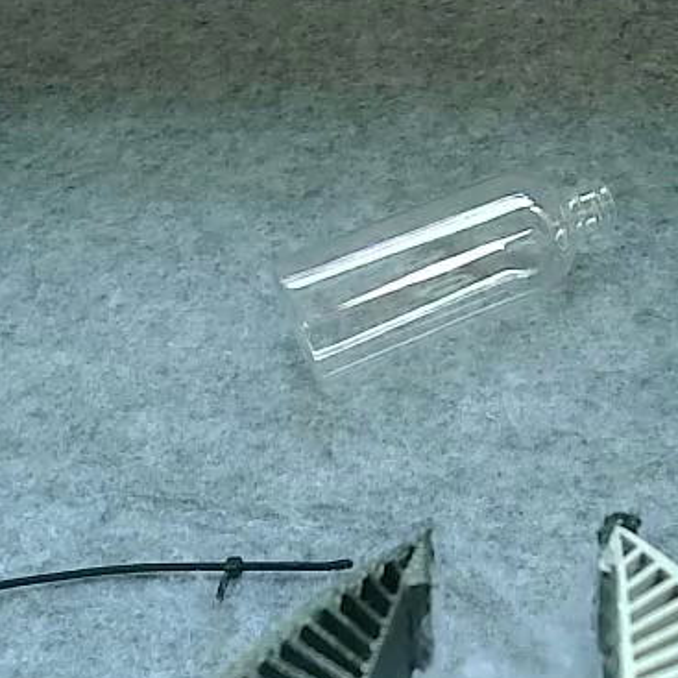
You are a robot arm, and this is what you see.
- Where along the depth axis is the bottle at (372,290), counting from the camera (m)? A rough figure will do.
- 0.29 metres
